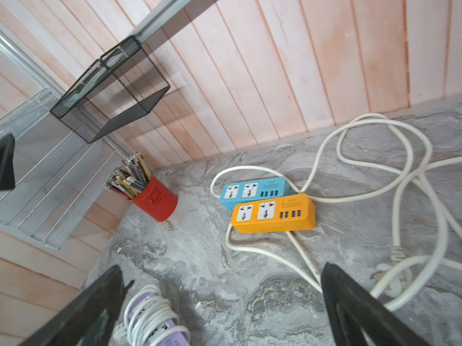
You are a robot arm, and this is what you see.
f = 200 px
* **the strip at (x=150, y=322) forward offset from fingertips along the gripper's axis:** 0.13 m
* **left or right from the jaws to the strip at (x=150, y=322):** left
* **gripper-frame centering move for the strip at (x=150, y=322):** left by 0.13 m / down by 0.29 m
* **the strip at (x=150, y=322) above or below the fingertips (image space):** below
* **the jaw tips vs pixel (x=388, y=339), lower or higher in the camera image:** higher
